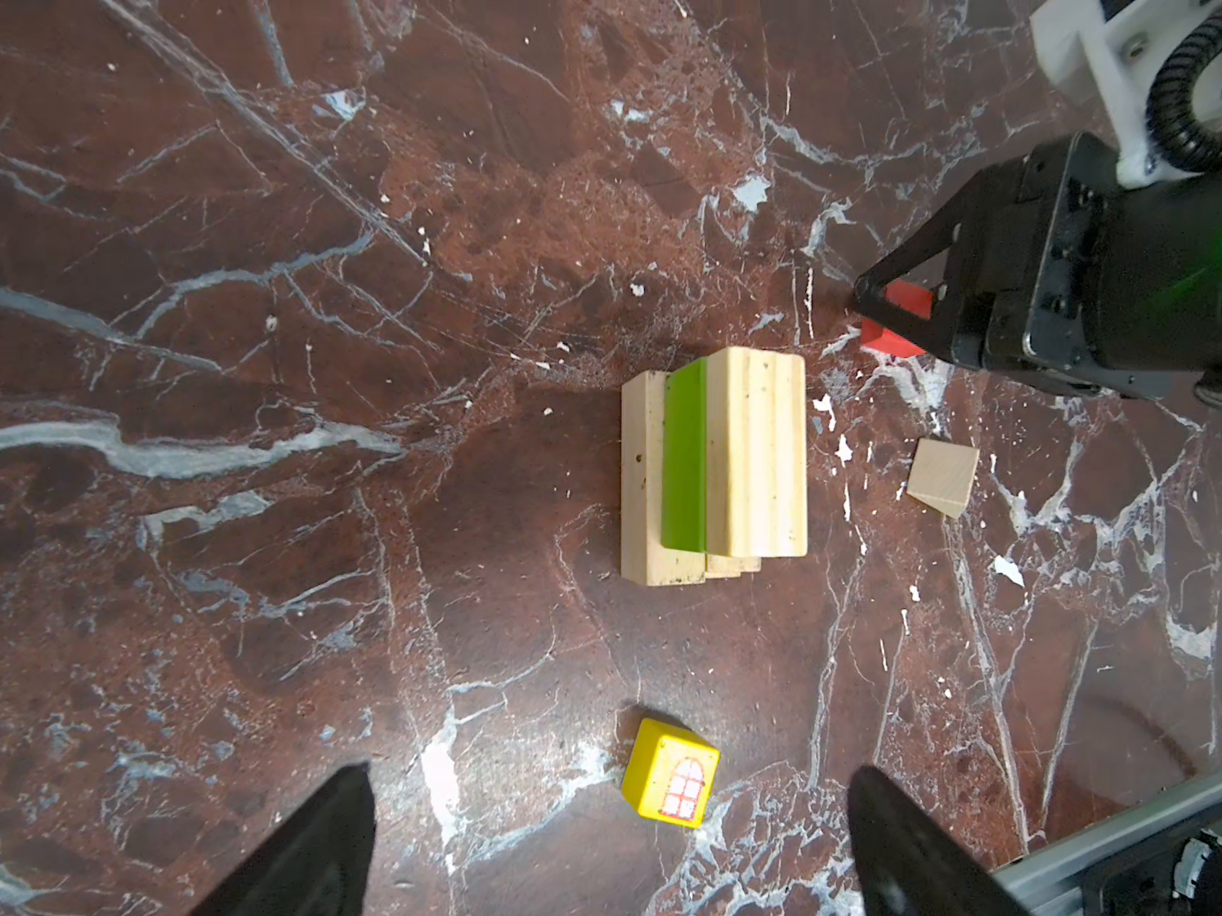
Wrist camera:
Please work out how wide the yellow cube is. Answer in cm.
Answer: about 3.4 centimetres
